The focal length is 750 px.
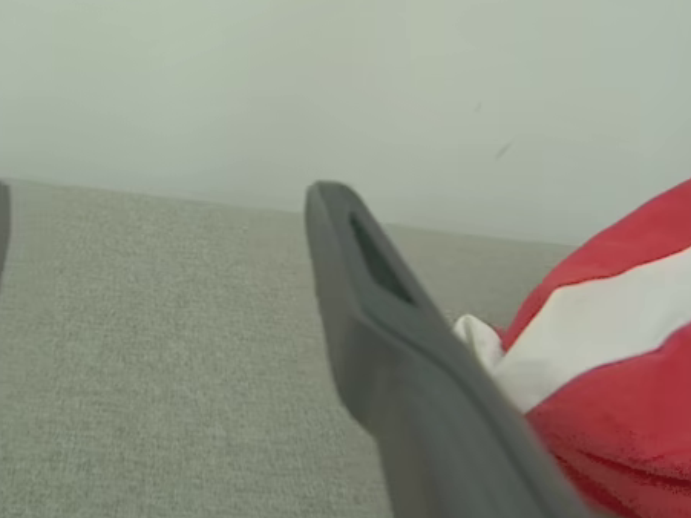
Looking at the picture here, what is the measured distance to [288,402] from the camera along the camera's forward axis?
0.298 m

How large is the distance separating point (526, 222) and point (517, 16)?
178 millimetres

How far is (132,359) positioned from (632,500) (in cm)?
17.3

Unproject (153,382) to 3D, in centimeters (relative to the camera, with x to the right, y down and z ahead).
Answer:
(-7.2, 4.7, 28.5)

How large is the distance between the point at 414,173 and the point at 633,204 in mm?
186

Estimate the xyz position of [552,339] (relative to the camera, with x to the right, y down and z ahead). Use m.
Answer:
(0.070, 0.027, 0.301)

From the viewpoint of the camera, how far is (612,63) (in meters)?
0.610

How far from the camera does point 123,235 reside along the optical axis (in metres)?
0.374

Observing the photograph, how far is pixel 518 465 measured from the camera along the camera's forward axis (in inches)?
2.84

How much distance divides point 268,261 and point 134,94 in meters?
0.223

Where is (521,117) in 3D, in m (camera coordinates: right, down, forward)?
(0.132, -0.110, 0.618)

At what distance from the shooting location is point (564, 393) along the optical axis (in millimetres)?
289

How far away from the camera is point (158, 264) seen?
35.3 cm

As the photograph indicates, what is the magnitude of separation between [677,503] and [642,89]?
43.3 centimetres

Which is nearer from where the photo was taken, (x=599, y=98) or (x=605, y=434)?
(x=605, y=434)

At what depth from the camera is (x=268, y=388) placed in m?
0.301

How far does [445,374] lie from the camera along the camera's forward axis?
7.9 cm

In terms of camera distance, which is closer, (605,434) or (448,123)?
(605,434)

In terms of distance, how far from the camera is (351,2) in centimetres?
53.5

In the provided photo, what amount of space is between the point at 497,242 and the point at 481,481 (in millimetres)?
424
